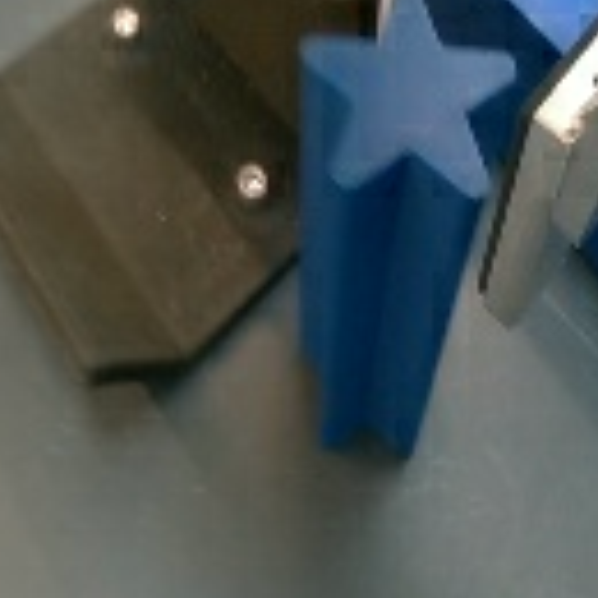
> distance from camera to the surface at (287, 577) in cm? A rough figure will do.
around 20 cm
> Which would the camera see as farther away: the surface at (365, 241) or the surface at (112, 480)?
the surface at (112, 480)
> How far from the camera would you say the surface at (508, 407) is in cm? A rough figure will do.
around 22 cm
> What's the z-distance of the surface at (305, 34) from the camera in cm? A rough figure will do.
around 22 cm
